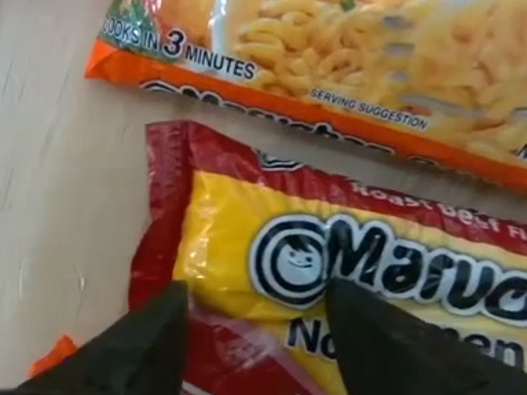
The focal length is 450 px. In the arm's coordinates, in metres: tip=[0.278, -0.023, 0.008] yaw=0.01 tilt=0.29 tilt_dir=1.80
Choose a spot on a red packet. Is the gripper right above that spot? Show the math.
Red packet: at (436, 293)
Spot straight below the gripper: (261, 299)
Gap right in the picture ≈ 0.037 m
Gap up in the picture ≈ 0.005 m
Picture right, in the arm's axes = (cos(yaw), sin(yaw)) = (cos(0.01), sin(0.01)) = (1.000, 0.010)
Picture up, in the arm's axes = (-sin(yaw), cos(yaw)) = (-0.010, 1.000)
Move = gap right * picture right + gap up * picture up = 0.037 * (1.000, 0.010) + 0.005 * (-0.010, 1.000) = (0.037, 0.005) m
New position = tip + move = (0.278, -0.023) + (0.037, 0.005) = (0.315, -0.018) m
Length of the move = sqrt(0.037^2 + 0.005^2) = 0.037 m
Lined up (within 0.02 m)? 0.037 >= 0.02, so no
